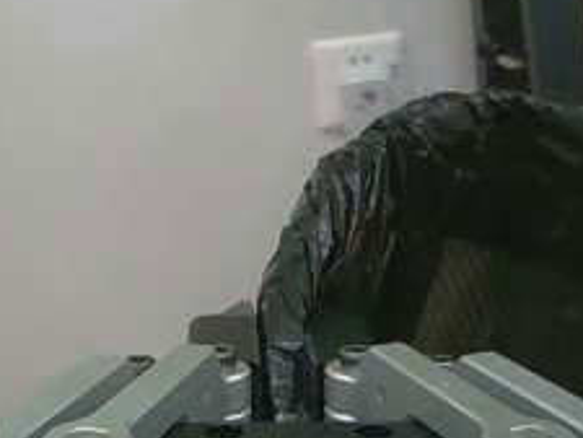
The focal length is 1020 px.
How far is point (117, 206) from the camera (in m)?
0.964
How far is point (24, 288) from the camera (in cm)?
97.6
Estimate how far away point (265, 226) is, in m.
0.971
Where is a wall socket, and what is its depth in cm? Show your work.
Pixel: (356, 71)
Edge pixels: (314, 88), (400, 81)
Size in the image = √((400 - 314)² + (88 - 81)²) = 86 px
True size ≈ 7.8 cm
Distance = focal length · true size / size in the image = 1020 · 7.8 / 86 = 92.5 cm
